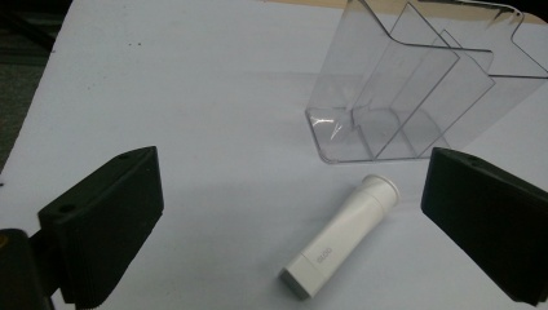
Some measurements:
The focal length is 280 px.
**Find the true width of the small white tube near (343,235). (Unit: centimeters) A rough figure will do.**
About 2 centimeters.

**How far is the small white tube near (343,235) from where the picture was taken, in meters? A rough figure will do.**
About 0.16 meters.

